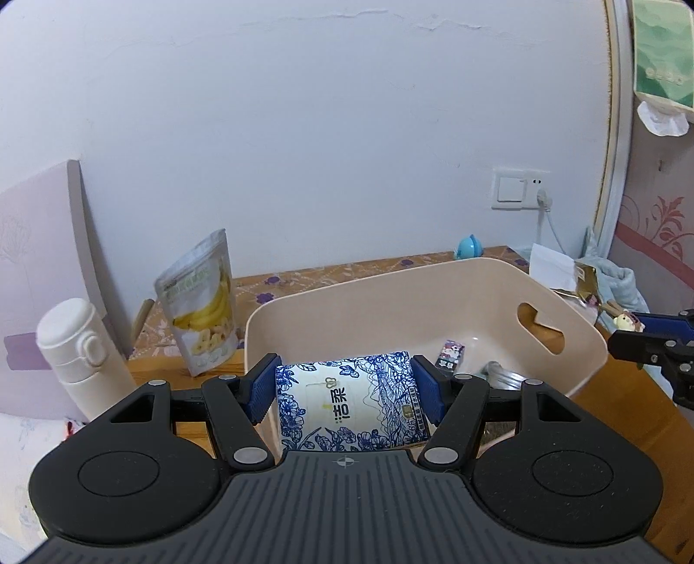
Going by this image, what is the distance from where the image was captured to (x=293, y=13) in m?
0.369

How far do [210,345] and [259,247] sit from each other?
0.236m

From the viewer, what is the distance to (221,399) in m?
0.086

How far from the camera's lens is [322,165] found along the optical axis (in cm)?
51.3

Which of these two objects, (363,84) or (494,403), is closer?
(494,403)

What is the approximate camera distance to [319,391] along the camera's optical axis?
12.6cm

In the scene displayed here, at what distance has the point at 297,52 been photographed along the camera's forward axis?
16.04 inches

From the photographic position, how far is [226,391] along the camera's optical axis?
91 mm

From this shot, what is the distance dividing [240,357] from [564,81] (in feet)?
2.724

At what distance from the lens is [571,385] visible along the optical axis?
0.841ft

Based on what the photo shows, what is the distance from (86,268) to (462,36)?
2.576 feet

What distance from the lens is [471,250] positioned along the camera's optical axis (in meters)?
0.533

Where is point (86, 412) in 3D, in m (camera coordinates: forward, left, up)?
(0.198, 0.228, -0.113)

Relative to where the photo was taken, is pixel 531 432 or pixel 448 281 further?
pixel 448 281

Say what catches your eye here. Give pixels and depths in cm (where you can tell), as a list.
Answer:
- banana-chip pouch [201, 304]: 34.9 cm
- beige bin [433, 282]: 35.4 cm
- bench [616, 404]
- blue-and-white tissue pack [349, 401]: 12.4 cm
- white flask [80, 347]: 17.5 cm

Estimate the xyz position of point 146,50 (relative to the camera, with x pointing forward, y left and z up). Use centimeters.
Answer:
(34.2, 32.1, 37.6)

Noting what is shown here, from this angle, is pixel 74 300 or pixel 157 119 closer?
pixel 74 300

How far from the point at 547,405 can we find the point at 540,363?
0.924 ft
